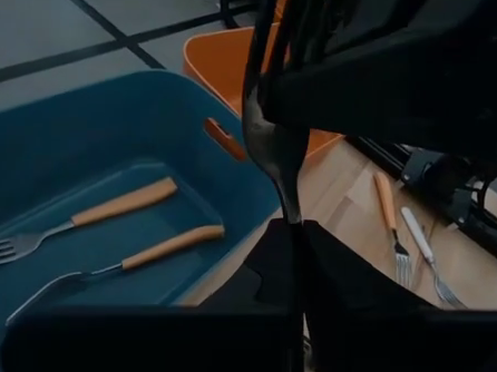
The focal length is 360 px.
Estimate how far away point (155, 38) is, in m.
2.031
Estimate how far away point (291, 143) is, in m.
0.105
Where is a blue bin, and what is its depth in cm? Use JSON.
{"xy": [11, 169], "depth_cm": 29.0}
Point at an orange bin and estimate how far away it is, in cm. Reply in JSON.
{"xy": [214, 50], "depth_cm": 44.9}
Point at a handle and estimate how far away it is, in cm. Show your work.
Location: (210, 232)
Endpoints: (121, 263), (223, 227)
Size in the image = √((223 - 121)² + (263 - 227)²) = 108 px
Physical size ≈ 10.8 cm
Distance = focal length × physical size / size in the image = 360 × 10.8 / 108 = 36.0 cm
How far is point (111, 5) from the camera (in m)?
2.072
